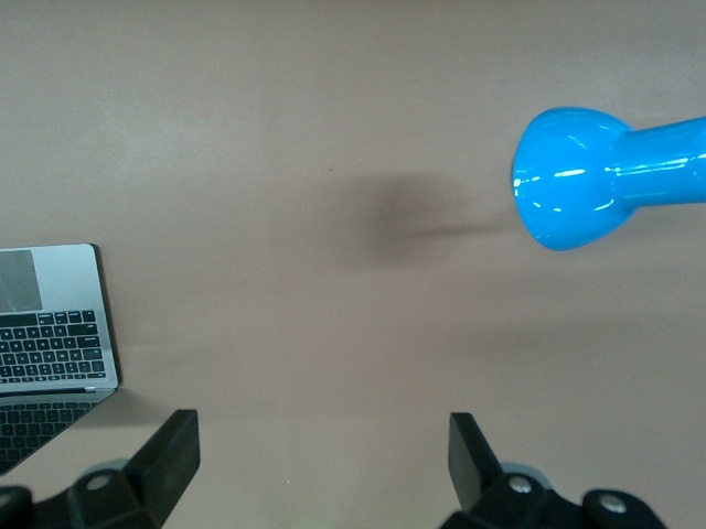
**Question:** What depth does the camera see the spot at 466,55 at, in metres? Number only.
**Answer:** 0.536

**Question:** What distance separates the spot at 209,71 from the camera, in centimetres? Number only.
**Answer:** 54.0

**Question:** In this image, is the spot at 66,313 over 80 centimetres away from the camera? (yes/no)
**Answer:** No

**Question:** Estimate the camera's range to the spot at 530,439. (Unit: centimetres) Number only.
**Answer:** 63.0

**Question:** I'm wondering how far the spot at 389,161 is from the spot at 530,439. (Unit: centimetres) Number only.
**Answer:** 45.5

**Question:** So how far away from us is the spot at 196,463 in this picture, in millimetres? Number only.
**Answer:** 156

